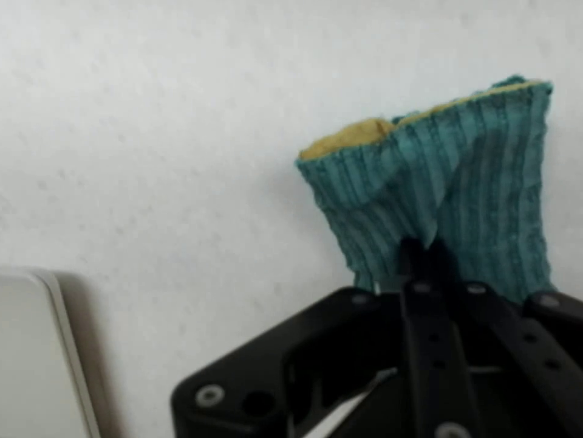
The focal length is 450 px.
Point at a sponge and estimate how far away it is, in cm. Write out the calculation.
Location: (427, 175)
Edge pixels: (312, 189), (540, 188)
Size in pixels = √((540 - 312)² + (189 - 188)²) = 228 px
Physical size ≈ 7.7 cm
Depth = focal length · physical size / size in pixels = 450 · 7.7 / 228 = 15.2 cm
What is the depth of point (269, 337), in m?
0.10
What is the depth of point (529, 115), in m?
0.14
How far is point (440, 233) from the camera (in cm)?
15.7
